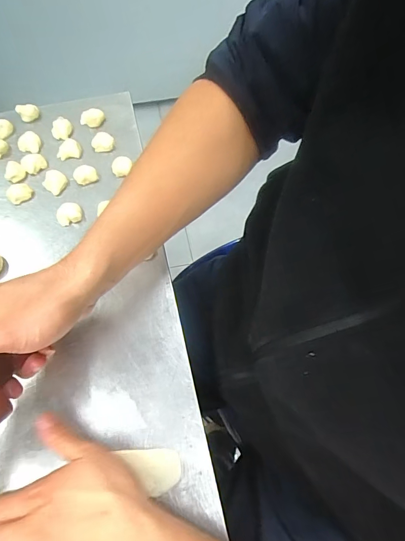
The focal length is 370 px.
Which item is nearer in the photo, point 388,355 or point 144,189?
point 388,355

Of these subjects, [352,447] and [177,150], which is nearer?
[352,447]

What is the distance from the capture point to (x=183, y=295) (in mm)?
555

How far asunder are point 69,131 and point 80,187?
9.0 cm

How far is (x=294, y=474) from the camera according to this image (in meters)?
0.40

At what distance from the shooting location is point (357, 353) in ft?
0.85

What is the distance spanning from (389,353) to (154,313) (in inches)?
8.93

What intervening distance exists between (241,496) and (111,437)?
0.22 m

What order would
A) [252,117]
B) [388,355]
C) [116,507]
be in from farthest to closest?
1. [252,117]
2. [116,507]
3. [388,355]

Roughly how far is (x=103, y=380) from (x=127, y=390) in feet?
0.09

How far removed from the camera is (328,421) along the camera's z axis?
0.27 m

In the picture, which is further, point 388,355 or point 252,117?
point 252,117

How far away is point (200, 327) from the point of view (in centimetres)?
53.3

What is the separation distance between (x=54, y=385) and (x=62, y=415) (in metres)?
0.03

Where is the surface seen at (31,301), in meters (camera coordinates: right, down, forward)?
(-0.126, 0.022, 0.258)

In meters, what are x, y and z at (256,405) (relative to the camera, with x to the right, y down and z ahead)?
(0.057, 0.147, 0.409)

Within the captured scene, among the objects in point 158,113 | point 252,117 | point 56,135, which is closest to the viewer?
point 252,117

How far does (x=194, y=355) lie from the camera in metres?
0.54

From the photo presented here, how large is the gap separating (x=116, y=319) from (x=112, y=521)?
18.7 cm

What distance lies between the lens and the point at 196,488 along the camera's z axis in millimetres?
339

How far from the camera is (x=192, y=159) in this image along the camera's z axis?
0.32 m

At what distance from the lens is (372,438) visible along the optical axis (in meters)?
0.25

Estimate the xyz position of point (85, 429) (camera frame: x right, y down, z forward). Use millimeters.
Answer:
(-115, 155, 349)
